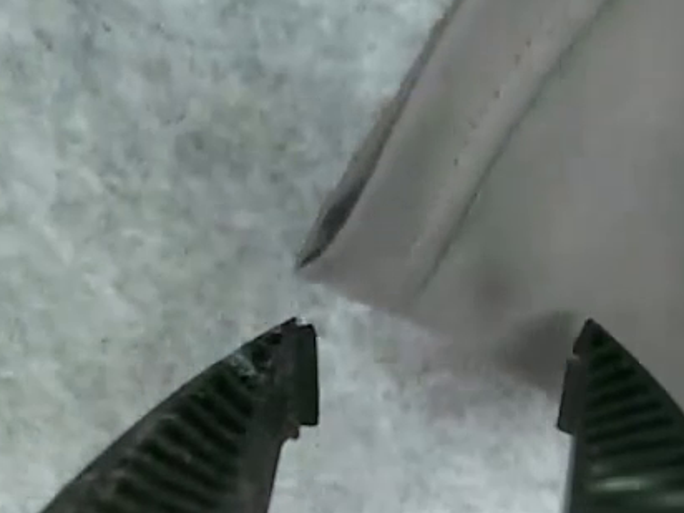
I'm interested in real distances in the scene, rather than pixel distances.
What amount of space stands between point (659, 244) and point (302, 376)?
63 millimetres

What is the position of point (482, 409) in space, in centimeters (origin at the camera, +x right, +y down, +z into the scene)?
(2.8, 3.1, 15.2)

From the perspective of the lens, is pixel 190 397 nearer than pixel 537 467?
Yes

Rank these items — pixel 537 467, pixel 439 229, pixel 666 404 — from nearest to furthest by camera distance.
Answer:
1. pixel 666 404
2. pixel 439 229
3. pixel 537 467

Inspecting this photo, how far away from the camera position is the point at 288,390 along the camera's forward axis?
0.123 metres

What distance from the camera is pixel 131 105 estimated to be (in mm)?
123

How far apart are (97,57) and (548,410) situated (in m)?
0.105

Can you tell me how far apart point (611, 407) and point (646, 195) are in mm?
35

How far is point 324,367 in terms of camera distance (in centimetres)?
15.3

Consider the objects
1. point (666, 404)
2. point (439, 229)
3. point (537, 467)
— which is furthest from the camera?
point (537, 467)

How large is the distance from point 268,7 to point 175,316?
6.8 cm

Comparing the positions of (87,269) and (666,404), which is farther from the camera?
(87,269)

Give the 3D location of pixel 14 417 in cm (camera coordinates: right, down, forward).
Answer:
(-7.7, 3.8, 18.2)

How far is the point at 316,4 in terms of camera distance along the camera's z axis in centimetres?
10.8

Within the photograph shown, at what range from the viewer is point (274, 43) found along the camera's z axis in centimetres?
11.3

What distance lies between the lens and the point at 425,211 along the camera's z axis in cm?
12.6

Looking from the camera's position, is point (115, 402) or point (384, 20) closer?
point (384, 20)

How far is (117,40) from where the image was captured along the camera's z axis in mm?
117

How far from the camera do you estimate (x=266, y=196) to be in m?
0.130

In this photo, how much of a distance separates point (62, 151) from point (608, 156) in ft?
0.297

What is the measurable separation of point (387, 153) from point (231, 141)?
0.026m

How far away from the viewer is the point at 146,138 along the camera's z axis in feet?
0.416

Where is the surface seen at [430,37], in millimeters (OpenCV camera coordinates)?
(13, -32, 108)
